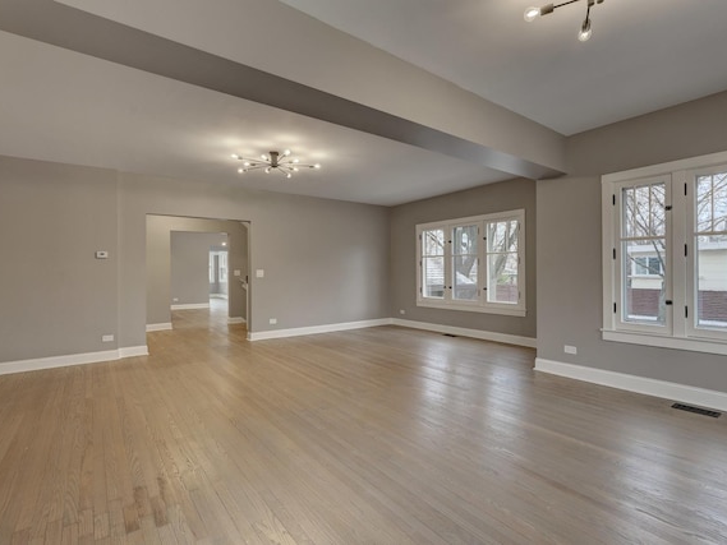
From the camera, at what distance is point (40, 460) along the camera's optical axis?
257 centimetres

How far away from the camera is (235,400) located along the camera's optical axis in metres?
3.72

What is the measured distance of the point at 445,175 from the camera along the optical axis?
586cm

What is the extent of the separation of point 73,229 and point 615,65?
6599 millimetres

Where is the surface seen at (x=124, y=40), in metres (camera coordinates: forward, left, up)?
(1.77, 1.14, 1.12)

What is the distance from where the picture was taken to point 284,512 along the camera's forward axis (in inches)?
77.4

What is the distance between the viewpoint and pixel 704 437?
274 centimetres

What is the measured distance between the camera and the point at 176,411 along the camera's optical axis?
343cm

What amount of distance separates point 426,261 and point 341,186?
262 cm

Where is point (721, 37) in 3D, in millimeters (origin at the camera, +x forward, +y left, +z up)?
(2438, -2453, 1611)

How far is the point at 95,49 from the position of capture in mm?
1843

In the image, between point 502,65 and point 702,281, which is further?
point 702,281

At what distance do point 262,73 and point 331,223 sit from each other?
5871 mm

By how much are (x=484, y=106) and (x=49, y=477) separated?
4321 mm

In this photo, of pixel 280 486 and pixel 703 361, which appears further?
pixel 703 361

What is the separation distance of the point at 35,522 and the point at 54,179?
15.9 ft

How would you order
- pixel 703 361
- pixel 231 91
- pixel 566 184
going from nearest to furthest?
1. pixel 231 91
2. pixel 703 361
3. pixel 566 184

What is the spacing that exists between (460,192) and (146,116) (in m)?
5.43

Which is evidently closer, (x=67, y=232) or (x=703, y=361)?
(x=703, y=361)

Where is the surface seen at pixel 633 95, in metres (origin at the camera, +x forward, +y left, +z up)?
(3.24, -2.45, 1.61)

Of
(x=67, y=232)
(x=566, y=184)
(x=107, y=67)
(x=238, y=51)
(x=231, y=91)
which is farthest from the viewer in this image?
(x=67, y=232)

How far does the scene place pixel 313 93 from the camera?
229 cm

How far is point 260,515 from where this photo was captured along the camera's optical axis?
76.8 inches
